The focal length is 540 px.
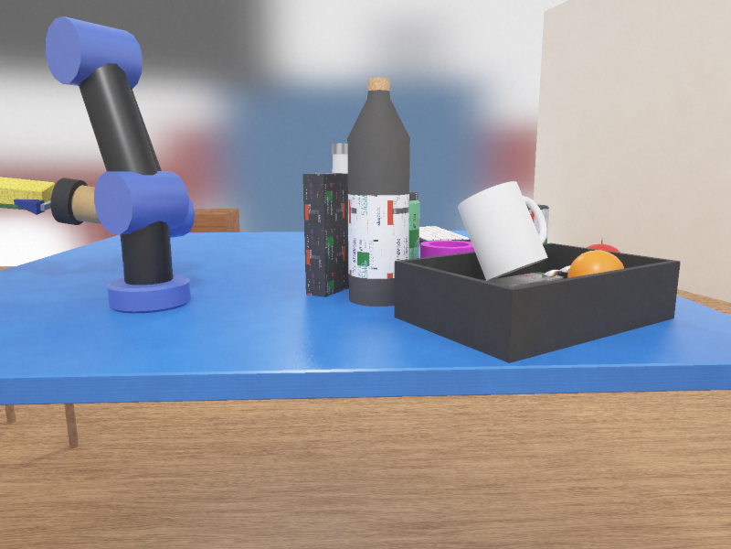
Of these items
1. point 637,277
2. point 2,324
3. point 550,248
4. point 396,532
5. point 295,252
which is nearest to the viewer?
point 637,277

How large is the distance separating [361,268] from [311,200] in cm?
13.1

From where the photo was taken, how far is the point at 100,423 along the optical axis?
6.582ft

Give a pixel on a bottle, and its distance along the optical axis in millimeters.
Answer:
(377, 198), 729 millimeters

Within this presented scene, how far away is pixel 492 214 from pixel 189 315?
0.415 m

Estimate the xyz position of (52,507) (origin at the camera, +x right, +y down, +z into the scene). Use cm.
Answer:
(-87.7, 65.1, 150.9)

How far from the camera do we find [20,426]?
1.980 metres

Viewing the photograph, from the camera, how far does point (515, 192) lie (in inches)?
26.62

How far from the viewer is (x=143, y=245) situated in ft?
2.399

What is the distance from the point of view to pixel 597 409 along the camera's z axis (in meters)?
2.104

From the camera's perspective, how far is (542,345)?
0.561m

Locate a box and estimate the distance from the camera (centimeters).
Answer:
[326, 232], 80.0 centimeters

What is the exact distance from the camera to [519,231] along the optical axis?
2.170ft

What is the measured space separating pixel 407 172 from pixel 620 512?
1255 millimetres

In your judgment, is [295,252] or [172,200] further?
[295,252]

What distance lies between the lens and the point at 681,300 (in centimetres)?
78.7

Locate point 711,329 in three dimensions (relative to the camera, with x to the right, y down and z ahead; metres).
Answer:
(0.415, 0.066, 0.646)

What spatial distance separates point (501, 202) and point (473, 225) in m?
0.044

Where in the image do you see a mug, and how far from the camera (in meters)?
[503,230], 0.662 meters

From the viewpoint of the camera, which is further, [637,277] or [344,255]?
[344,255]
